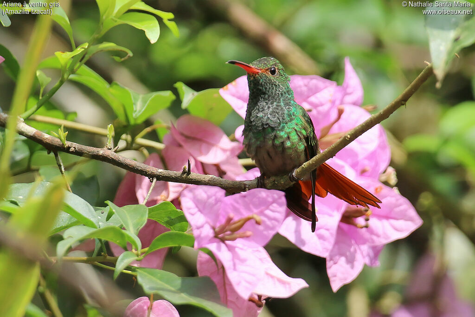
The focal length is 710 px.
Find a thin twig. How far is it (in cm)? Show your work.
Position in the image: (364, 125)
Endpoints: (297, 177), (433, 73)
Apparent span = √((433 − 297)² + (177 − 73)²) = 171 px
Physical span ≈ 7.1 cm
Distance from the camera = focal length × physical span ÷ apparent span = 710 × 7.1 ÷ 171 = 29.5 cm
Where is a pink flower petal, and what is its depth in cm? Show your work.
Position in the image: (254, 270)
Endpoints: (208, 244), (294, 293)
Apparent span = √((294 − 208)² + (293 − 244)²) = 99 px
Physical span ≈ 4.4 cm
Distance from the camera = focal length × physical span ÷ apparent span = 710 × 4.4 ÷ 99 = 31.6 cm
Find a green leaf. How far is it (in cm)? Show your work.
Position in the image: (67, 205)
Endpoints: (10, 186), (96, 216)
Apparent span = √((96 − 10)² + (216 − 186)²) = 91 px
Physical span ≈ 3.9 cm
Distance from the camera = focal length × physical span ÷ apparent span = 710 × 3.9 ÷ 91 = 30.4 cm
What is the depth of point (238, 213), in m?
0.323
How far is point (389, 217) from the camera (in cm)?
38.8
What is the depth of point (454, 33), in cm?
31.3
